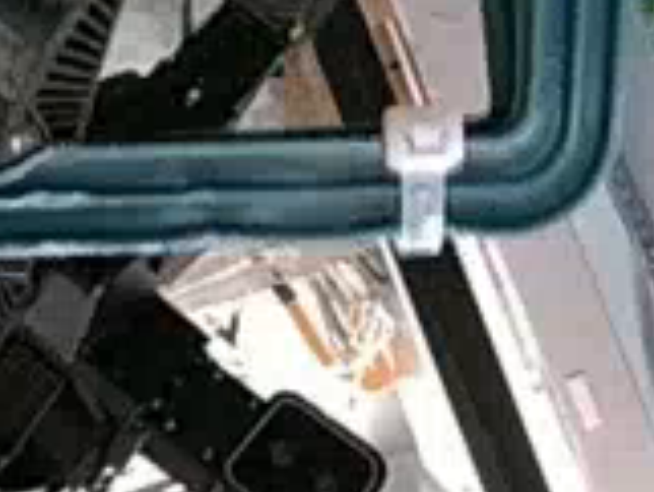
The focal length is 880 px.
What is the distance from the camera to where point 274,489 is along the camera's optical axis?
27.3 cm

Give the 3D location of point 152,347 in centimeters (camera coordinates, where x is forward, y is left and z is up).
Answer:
(29.2, 5.8, -3.4)

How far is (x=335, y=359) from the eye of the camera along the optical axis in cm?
65.9

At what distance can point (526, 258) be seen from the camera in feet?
1.88

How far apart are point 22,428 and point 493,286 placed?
1.154 feet

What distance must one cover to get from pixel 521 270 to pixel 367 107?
0.479 ft

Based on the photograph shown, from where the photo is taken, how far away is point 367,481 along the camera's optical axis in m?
0.28

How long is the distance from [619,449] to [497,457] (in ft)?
0.26

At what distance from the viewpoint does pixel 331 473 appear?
0.28m

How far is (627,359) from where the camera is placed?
571 millimetres

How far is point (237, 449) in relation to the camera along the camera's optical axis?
27.9 cm

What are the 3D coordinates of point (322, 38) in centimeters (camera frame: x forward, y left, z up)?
(58.6, 0.3, 13.8)

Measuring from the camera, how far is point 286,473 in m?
0.28

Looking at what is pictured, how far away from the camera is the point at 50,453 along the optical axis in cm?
32.6

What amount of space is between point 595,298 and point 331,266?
188mm

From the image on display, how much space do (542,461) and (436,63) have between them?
0.889 feet

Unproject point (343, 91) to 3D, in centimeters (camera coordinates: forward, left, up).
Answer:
(58.5, -1.0, 10.3)
